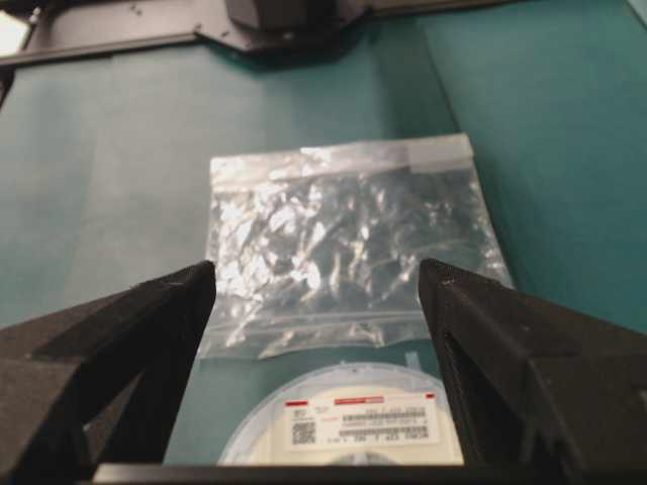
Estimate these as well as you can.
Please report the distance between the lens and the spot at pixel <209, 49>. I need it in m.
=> That's 0.723 m.
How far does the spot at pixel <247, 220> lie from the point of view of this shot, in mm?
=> I'd estimate 540 mm.
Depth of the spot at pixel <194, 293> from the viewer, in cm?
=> Estimated at 14.0 cm.
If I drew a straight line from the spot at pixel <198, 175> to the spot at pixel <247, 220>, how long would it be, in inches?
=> Best guess: 3.1 in.
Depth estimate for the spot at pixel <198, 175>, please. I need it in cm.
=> Somewhere near 58.6 cm.
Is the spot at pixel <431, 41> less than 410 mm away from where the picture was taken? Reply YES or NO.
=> NO
